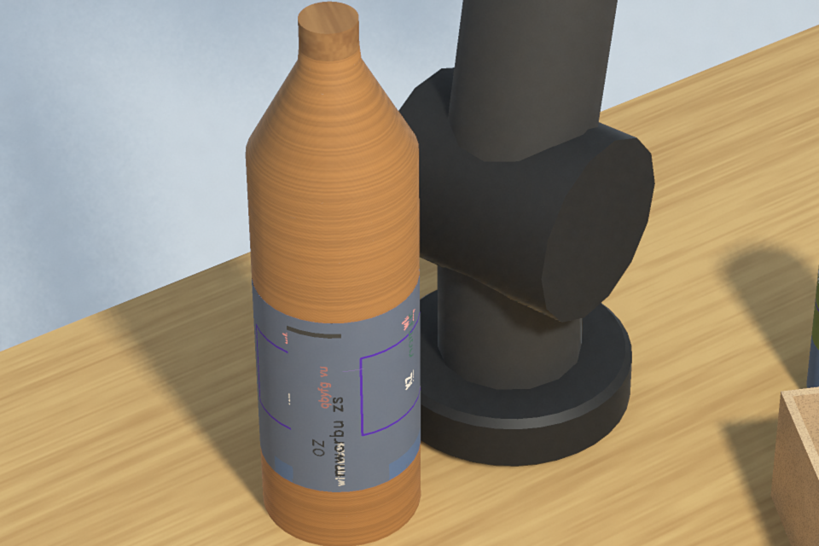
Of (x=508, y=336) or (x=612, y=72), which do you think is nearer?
(x=508, y=336)

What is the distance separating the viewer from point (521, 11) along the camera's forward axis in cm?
143.3

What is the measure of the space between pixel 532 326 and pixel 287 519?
17.3 centimetres

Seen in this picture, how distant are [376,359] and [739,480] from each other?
0.242 m

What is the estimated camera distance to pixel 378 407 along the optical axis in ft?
4.776

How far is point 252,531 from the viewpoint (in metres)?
1.519

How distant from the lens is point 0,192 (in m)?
2.910

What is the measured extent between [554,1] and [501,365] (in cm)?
22.8

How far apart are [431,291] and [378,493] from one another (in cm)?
22.7

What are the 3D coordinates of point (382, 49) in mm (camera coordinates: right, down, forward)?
(-30, -253, 3127)

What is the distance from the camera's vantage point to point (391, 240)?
139.7 centimetres

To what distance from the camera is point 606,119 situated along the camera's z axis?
6.025 ft

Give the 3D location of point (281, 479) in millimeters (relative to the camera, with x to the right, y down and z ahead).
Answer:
(-69, 111, 1495)

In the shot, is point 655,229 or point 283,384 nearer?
point 283,384

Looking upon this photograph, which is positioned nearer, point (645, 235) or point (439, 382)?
point (439, 382)

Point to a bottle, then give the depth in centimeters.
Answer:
(336, 293), 140.3 centimeters

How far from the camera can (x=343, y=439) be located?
4.796 feet

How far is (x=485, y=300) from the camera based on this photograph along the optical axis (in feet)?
5.004
